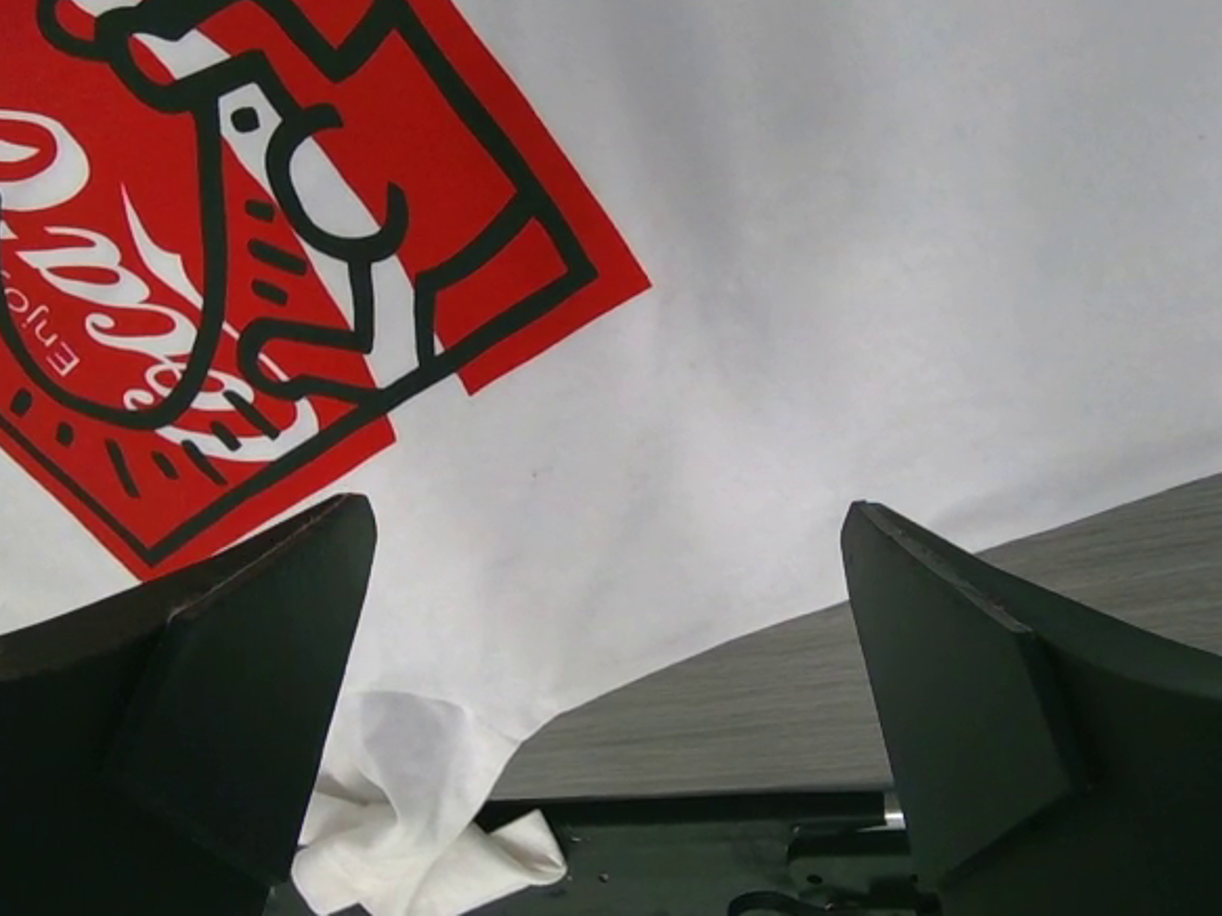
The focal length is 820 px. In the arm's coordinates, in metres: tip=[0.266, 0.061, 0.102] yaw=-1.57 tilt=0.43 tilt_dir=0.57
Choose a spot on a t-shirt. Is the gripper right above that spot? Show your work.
T-shirt: pixel (621, 244)
Going straight down, the gripper lands at: (684, 323)
Offset right in the image: about -0.018 m
Offset up in the image: about 0.021 m
Image right, in the arm's axes = (cos(yaw), sin(yaw)) = (cos(-1.57), sin(-1.57)) = (0.001, -1.000)
Image up, in the arm's axes = (-sin(yaw), cos(yaw)) = (1.000, 0.001)
Move = offset right * image right + offset up * image up = -0.018 * (0.001, -1.000) + 0.021 * (1.000, 0.001) = (0.021, 0.018) m
Target = tip + move = (0.266, 0.061) + (0.021, 0.018) = (0.287, 0.079) m
Distance to move = sqrt(0.021^2 + 0.018^2) = 0.028 m
Lined up (within 0.02 m)? 0.028 >= 0.02, so no
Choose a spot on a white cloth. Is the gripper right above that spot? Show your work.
White cloth: pixel (933, 172)
Going straight down, the gripper lands at: (684, 323)
Offset right in the image: about 0.056 m
Offset up in the image: about 0.045 m
Image right, in the arm's axes = (cos(yaw), sin(yaw)) = (cos(-1.57), sin(-1.57)) = (0.001, -1.000)
Image up, in the arm's axes = (-sin(yaw), cos(yaw)) = (1.000, 0.001)
Move = offset right * image right + offset up * image up = 0.056 * (0.001, -1.000) + 0.045 * (1.000, 0.001) = (0.045, -0.056) m
Target = tip + move = (0.266, 0.061) + (0.045, -0.056) = (0.311, 0.005) m
Distance to move = sqrt(0.045^2 + (-0.056)^2) = 0.072 m
Lined up (within 0.02 m)? 0.072 >= 0.02, so no
